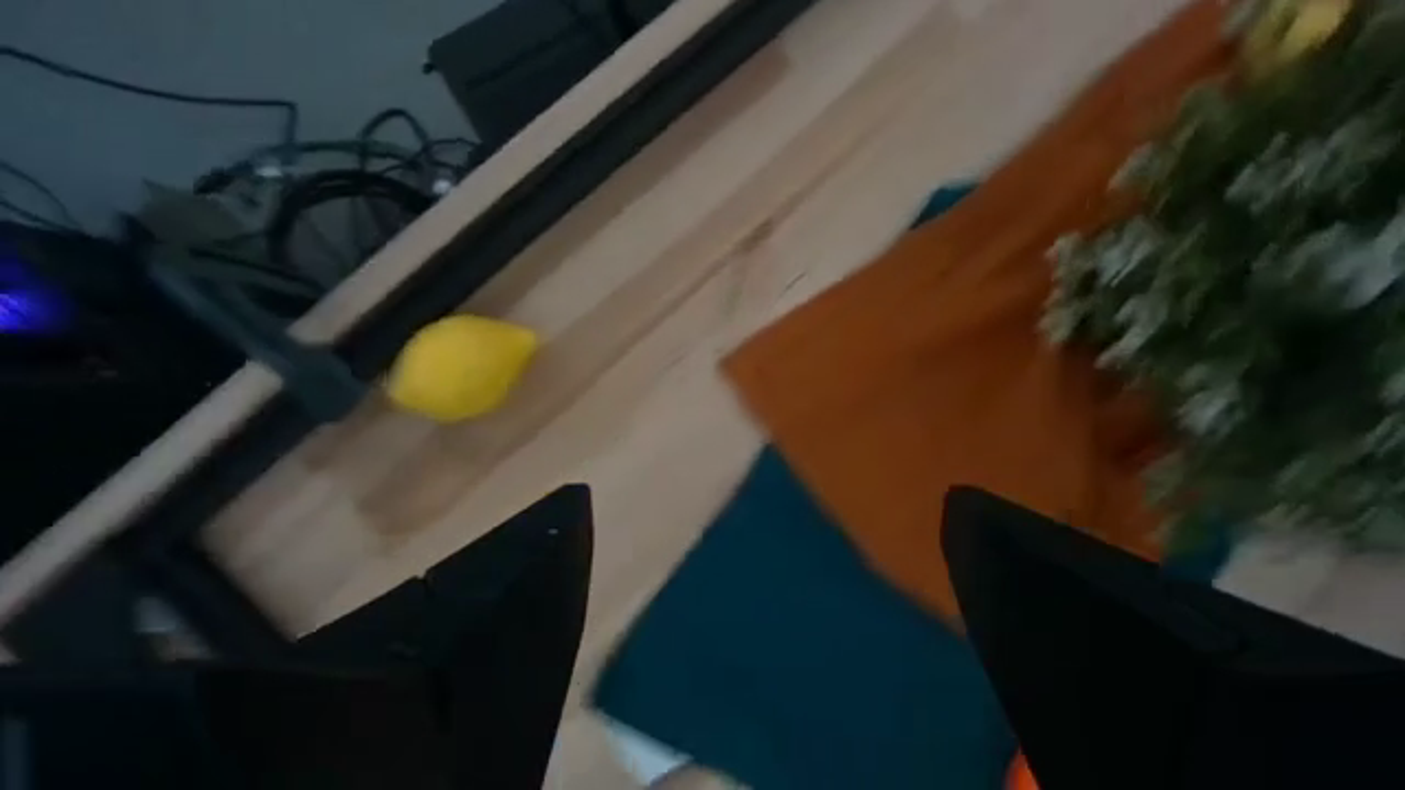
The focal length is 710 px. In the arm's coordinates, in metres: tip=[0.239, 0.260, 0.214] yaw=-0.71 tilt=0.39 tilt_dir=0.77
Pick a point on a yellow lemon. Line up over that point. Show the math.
Yellow lemon: at (459, 367)
Where the gripper would land: (713, 462)
Gap right in the picture ≈ -0.106 m
Gap up in the picture ≈ 0.041 m
Picture right, in the arm's axes = (cos(yaw), sin(yaw)) = (cos(-0.71), sin(-0.71)) = (0.758, -0.652)
Picture up, in the arm's axes = (-sin(yaw), cos(yaw)) = (0.652, 0.758)
Move = gap right × picture right + gap up × picture up = -0.106 × (0.758, -0.652) + 0.041 × (0.652, 0.758) = (-0.054, 0.100) m
Target = tip + move = (0.239, 0.260) + (-0.054, 0.100) = (0.185, 0.360) m
Length of the move = √((-0.054)² + 0.100²) = 0.114 m
Lined up before moving (within 0.02 m)? 0.114 ≥ 0.02, so no
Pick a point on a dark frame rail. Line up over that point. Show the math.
Dark frame rail: at (457, 266)
Where the gripper would land: (713, 462)
Gap right in the picture ≈ -0.113 m
Gap up in the picture ≈ 0.087 m
Picture right, in the arm's axes = (cos(yaw), sin(yaw)) = (cos(-0.71), sin(-0.71)) = (0.758, -0.652)
Picture up, in the arm's axes = (-sin(yaw), cos(yaw)) = (0.652, 0.758)
Move = gap right × picture right + gap up × picture up = -0.113 × (0.758, -0.652) + 0.087 × (0.652, 0.758) = (-0.029, 0.140) m
Target = tip + move = (0.239, 0.260) + (-0.029, 0.140) = (0.210, 0.400) m
Length of the move = √((-0.029)² + 0.140²) = 0.143 m
Lined up before moving (within 0.02 m)? 0.143 ≥ 0.02, so no
